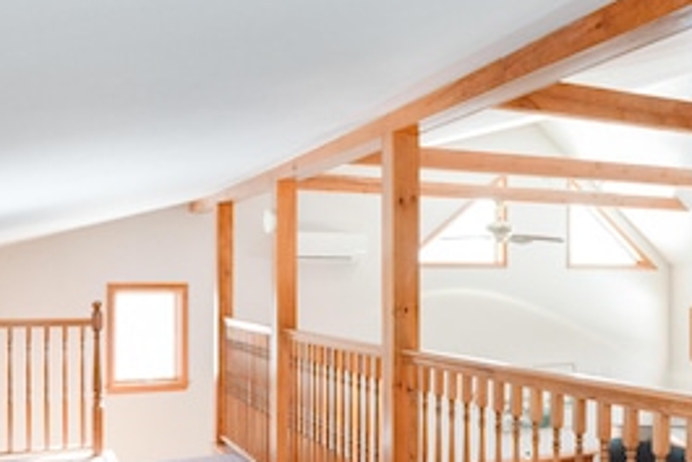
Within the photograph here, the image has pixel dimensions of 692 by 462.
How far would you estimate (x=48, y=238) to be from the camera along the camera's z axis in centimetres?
740

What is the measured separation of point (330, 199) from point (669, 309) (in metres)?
4.89

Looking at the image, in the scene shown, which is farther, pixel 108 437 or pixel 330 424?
pixel 108 437

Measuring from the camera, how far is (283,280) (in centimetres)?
467

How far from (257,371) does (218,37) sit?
4.10 m

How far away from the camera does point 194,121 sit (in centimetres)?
232

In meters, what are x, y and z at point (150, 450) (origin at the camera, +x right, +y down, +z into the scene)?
(-1.73, 2.02, 7.67)

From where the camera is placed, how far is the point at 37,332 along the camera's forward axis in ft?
23.9

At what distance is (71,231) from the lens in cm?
743

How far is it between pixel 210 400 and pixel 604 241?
5384 millimetres

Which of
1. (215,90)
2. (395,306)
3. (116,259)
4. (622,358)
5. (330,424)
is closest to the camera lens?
(215,90)

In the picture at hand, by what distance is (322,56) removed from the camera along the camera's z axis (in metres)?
1.79

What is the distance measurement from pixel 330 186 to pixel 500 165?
3.81ft

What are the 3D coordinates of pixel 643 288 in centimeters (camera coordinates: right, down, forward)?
(394, 76, 1006)

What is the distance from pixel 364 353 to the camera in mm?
3582

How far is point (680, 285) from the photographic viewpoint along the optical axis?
10.0m

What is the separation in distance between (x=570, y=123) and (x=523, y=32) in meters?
6.86

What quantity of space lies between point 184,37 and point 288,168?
308 centimetres

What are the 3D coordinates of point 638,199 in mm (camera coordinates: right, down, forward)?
(3307, -359, 8653)

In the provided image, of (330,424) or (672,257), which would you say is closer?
(330,424)

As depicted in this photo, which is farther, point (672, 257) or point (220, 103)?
point (672, 257)

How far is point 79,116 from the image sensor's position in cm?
185

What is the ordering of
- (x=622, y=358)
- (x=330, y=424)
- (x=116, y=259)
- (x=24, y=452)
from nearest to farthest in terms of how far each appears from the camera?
(x=330, y=424)
(x=24, y=452)
(x=116, y=259)
(x=622, y=358)
